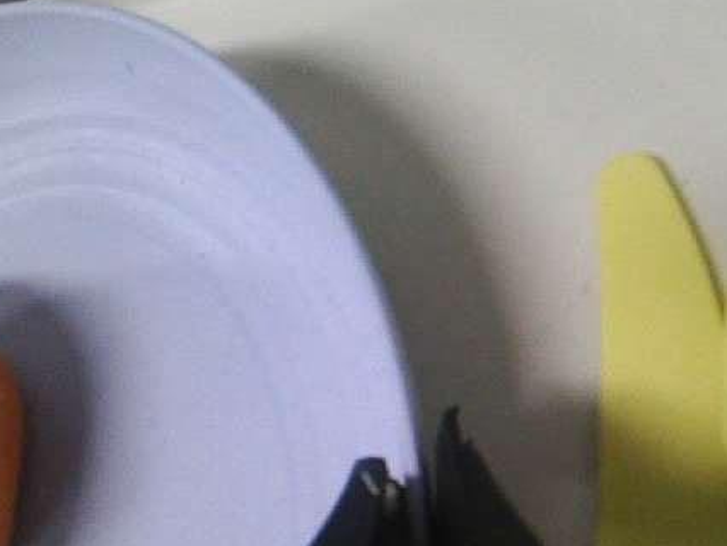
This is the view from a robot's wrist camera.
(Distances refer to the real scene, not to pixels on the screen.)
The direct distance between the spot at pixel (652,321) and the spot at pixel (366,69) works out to 9.5 cm.
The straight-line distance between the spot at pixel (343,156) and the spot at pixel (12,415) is 9.0 cm.
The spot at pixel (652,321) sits 13.4 cm from the camera.
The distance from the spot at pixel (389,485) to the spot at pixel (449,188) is 8.2 cm.
